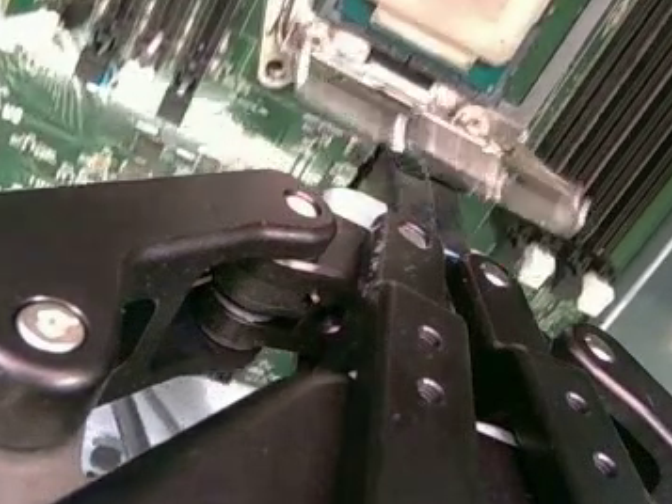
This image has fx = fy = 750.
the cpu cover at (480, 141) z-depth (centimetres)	19.2
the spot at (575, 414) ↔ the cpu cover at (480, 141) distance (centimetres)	11.1
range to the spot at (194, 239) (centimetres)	9.4
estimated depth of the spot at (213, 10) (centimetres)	18.0
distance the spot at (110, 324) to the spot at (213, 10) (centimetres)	12.5
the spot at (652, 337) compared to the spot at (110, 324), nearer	spot at (110, 324)
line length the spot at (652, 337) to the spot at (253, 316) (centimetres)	13.6
